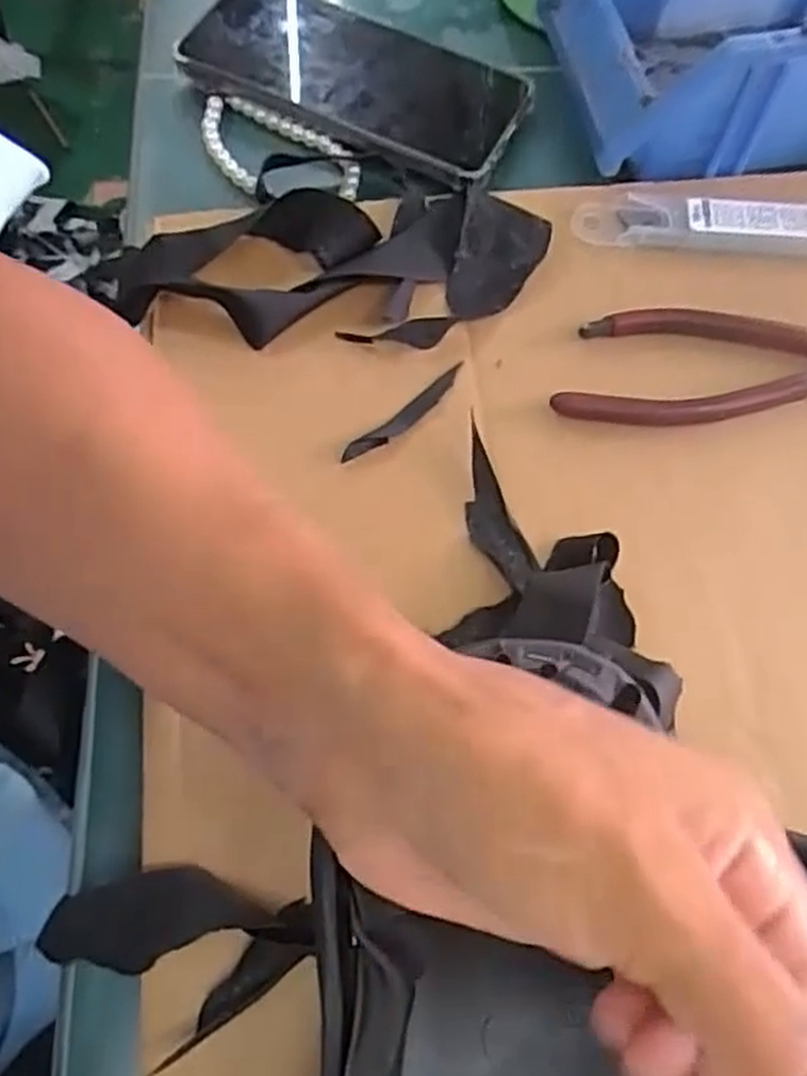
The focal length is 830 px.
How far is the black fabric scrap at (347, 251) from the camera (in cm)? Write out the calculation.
Endpoints: (92, 274), (537, 265)
Actual size ~ 18.5 cm
Apparent size = sqrt((537 - 92)**2 + (274 - 265)**2) = 445 px
Distance = focal length * actual size / apparent size = 830 * 18.5 / 445 = 34.5 cm
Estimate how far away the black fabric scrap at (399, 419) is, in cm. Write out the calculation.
Endpoints: (340, 461), (457, 373)
Actual size ~ 5.7 cm
Apparent size = sqrt((457 - 340)**2 + (461 - 373)**2) = 146 px
Distance = focal length * actual size / apparent size = 830 * 5.7 / 146 = 32.4 cm
